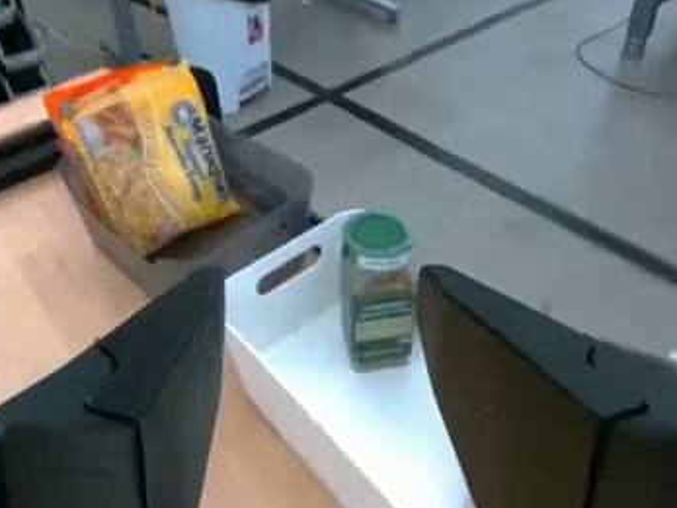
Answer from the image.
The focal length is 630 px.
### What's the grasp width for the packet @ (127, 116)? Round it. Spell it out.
Eleven centimetres

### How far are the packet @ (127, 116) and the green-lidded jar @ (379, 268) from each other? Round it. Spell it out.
Twenty-five centimetres

